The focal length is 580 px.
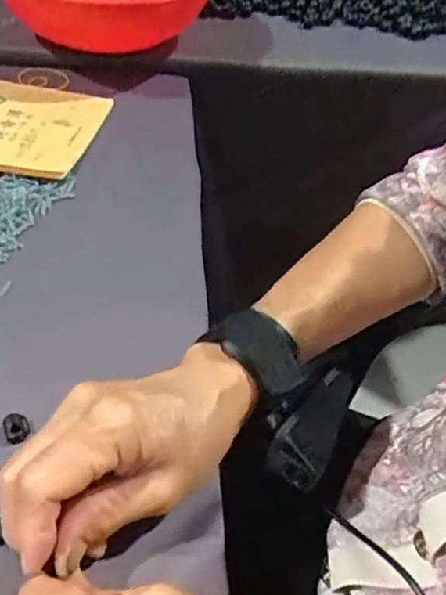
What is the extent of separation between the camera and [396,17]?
2.354 feet

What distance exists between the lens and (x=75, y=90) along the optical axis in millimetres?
564

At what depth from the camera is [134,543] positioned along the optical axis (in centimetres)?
27.8

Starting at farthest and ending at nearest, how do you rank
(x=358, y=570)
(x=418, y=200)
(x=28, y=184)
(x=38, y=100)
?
(x=38, y=100)
(x=28, y=184)
(x=418, y=200)
(x=358, y=570)

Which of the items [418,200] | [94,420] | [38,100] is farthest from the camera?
[38,100]

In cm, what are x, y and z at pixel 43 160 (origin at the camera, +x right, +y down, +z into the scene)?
(-15.6, -11.9, 48.7)

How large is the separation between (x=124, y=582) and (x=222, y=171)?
54.0cm

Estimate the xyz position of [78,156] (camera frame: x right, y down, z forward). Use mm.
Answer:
(-129, -126, 504)

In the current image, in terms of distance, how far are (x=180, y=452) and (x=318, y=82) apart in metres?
0.587

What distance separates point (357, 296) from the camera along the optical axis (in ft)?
1.120

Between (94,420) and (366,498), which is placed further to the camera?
(366,498)

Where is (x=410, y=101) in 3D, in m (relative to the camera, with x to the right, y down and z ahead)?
(0.239, -0.252, 0.759)

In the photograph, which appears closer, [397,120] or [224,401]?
[224,401]

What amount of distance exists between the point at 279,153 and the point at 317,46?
0.133 m

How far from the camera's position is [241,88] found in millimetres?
669

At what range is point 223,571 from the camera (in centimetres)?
27.9

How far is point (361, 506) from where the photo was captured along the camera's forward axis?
33.0 cm

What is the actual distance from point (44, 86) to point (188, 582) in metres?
0.491

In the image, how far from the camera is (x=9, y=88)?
557 mm

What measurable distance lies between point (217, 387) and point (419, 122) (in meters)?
0.618

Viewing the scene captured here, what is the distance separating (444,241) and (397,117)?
0.452m

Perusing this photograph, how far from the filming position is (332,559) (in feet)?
1.036

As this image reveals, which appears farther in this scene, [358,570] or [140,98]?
[140,98]
